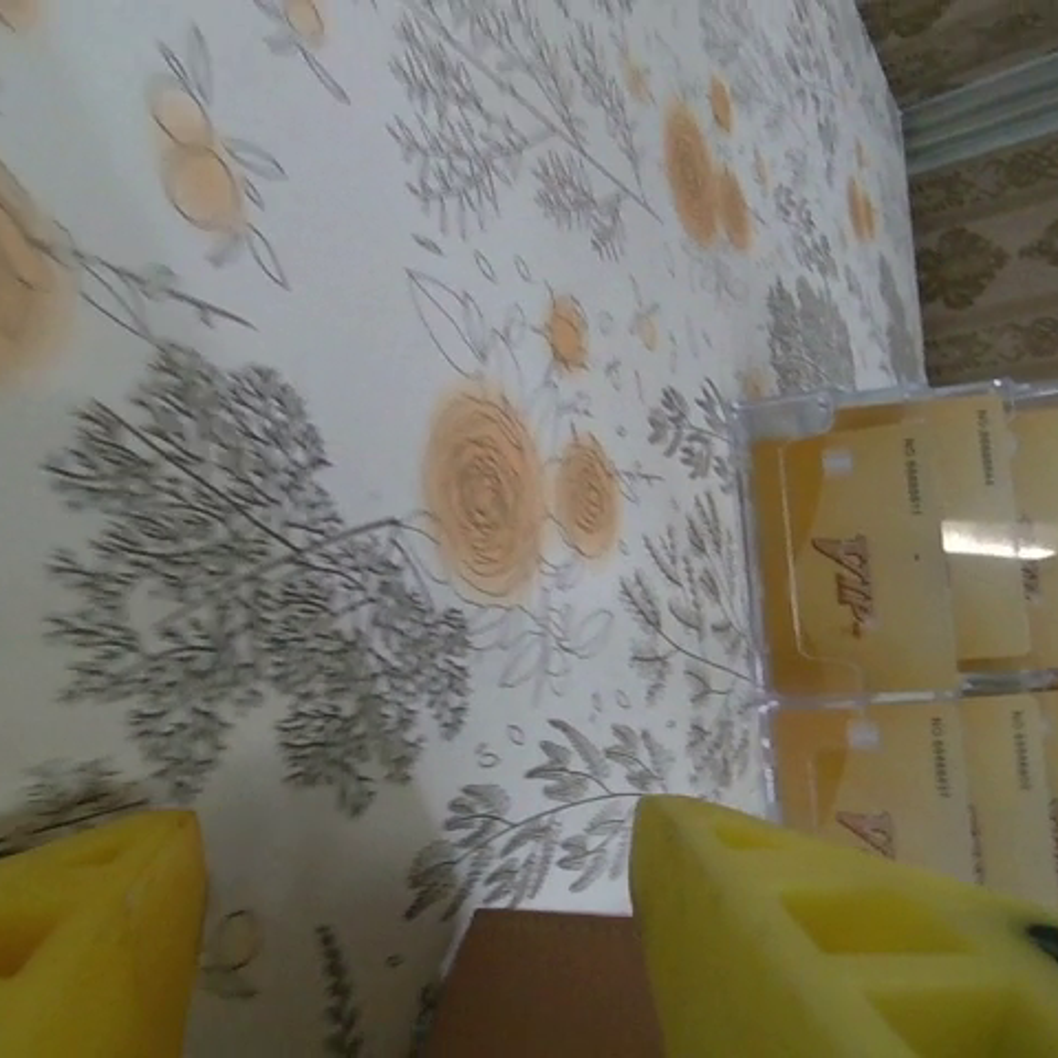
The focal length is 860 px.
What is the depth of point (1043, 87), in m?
0.643
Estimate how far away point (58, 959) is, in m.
0.062
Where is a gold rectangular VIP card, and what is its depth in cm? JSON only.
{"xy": [871, 776], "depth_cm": 27.1}
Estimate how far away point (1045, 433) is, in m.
0.284
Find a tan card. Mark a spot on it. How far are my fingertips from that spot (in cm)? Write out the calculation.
Where the fingertips would meet: at (418, 844), depth: about 9.4 cm
Tan card: at (1003, 739), depth: about 27.2 cm
Forward = object depth - fingertip depth = 27.2 - 9.4 = 17.8 cm
Right of the fingertips: about 19.1 cm
Down from the fingertips: about 3.3 cm
Straight-line distance = sqrt(forward^2 + right^2 + down^2) = sqrt(17.8^2 + 19.1^2 + 3.3^2) = 26.3 cm
